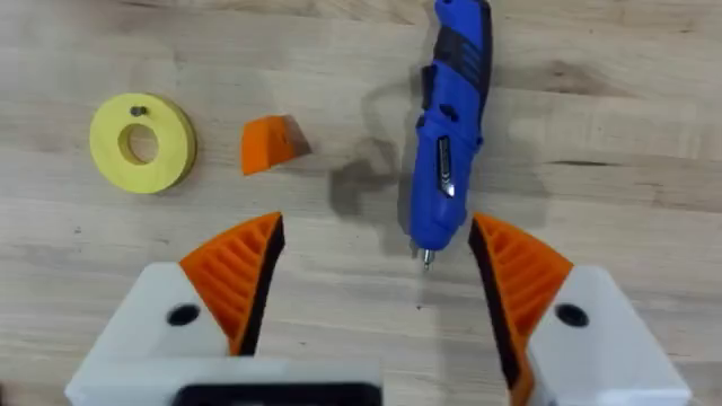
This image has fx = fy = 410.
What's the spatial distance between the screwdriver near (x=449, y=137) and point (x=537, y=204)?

11.7 centimetres

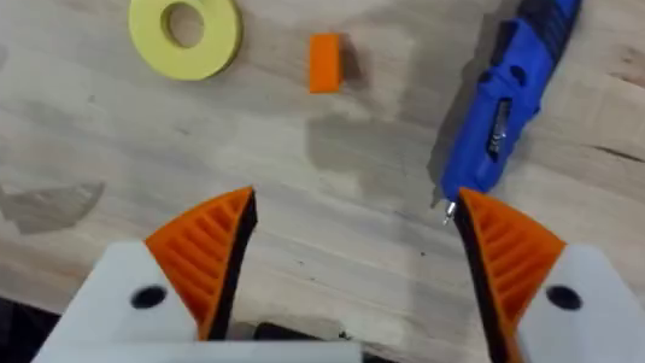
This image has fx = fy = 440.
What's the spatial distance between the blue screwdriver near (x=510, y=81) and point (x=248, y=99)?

22.0 centimetres

